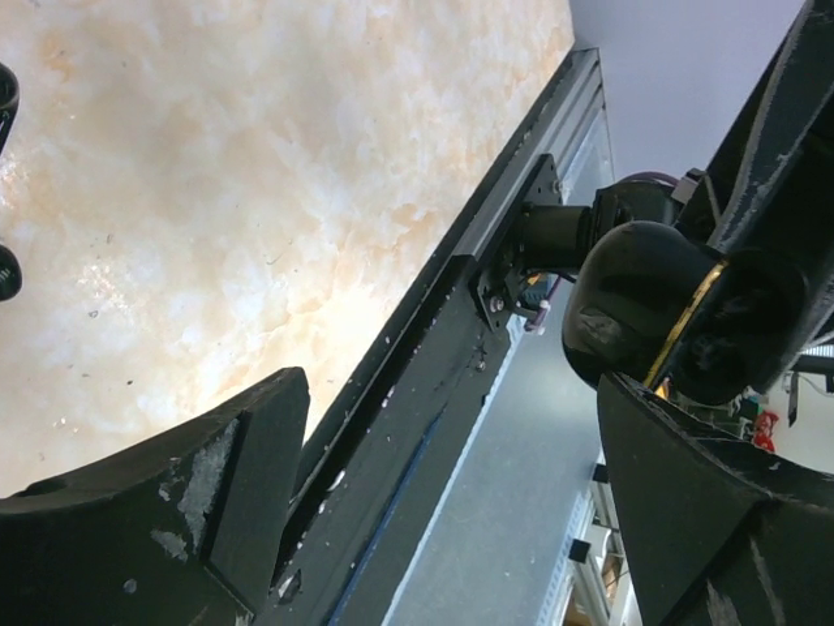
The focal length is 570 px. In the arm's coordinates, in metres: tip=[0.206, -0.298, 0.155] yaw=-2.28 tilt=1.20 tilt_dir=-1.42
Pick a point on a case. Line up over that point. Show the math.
Case: at (636, 307)
Going straight down, the gripper lands at: (138, 344)
Gap right in the image ≈ 0.014 m
Gap up in the image ≈ 0.021 m
Image right, in the arm's axes = (cos(yaw), sin(yaw)) = (cos(-2.28), sin(-2.28)) = (-0.651, -0.759)
Image up, in the arm's axes = (-sin(yaw), cos(yaw)) = (0.759, -0.651)
Move = gap right × image right + gap up × image up = 0.014 × (-0.651, -0.759) + 0.021 × (0.759, -0.651) = (0.007, -0.024) m
New position = tip + move = (0.206, -0.298) + (0.007, -0.024) = (0.213, -0.322) m
Distance to move = √(0.007² + (-0.024)²) = 0.025 m
Lined up already (within 0.02 m)? 0.025 ≥ 0.02, so no
